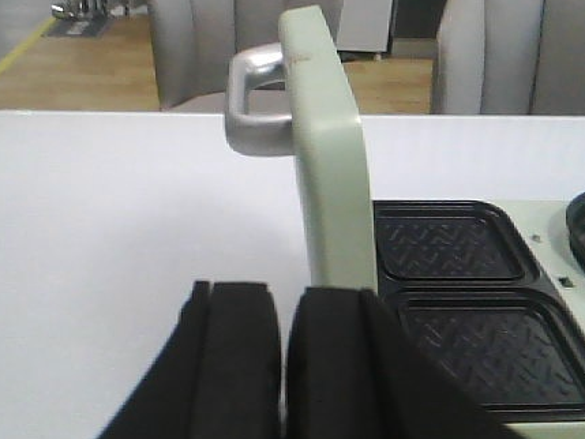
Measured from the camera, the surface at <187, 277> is 23.5 in away.
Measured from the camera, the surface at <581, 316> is 18.9 in away.
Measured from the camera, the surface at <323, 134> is 12.0 in away.
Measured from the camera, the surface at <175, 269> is 23.9 in away.
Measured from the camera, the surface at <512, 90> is 54.6 in away.
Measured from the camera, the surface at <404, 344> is 3.7 in away.
